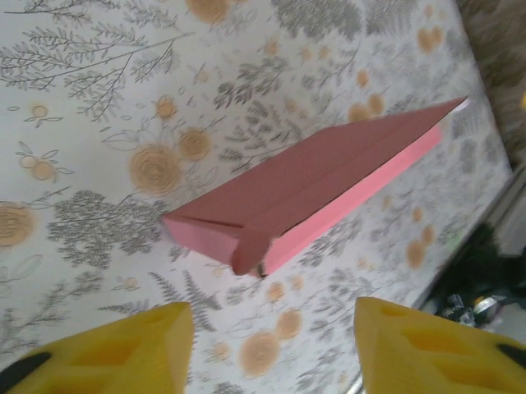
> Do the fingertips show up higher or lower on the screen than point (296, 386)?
Higher
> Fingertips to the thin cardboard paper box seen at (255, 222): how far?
About 71 mm
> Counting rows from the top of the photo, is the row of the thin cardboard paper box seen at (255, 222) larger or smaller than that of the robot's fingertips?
Smaller
